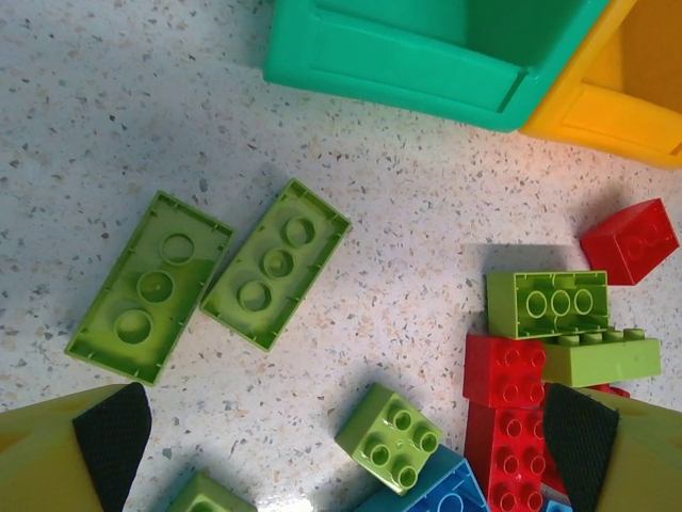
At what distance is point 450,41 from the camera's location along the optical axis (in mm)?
215

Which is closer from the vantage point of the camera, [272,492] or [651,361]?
[272,492]

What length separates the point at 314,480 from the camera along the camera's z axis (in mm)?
177

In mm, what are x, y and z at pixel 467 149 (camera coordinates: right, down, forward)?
(67, -56, 218)

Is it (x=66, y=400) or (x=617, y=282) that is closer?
(x=66, y=400)

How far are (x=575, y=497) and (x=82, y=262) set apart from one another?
0.541ft

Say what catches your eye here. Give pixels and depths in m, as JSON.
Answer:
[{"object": "small lime lego", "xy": [389, 437], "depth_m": 0.171}]

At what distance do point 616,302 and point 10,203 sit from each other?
30.9 centimetres

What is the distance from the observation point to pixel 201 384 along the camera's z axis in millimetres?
164

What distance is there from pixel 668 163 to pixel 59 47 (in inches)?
12.25

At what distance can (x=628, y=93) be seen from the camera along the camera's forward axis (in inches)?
10.23

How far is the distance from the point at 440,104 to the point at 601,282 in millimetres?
131

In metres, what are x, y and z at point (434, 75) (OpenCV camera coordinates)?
(0.038, -0.073, 0.167)

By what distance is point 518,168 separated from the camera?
0.756 ft

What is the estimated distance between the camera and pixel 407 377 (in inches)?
7.75

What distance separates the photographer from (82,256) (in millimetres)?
152

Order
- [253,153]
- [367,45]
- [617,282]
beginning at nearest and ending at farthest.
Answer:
1. [367,45]
2. [253,153]
3. [617,282]

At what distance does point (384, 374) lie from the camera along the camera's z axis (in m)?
0.193
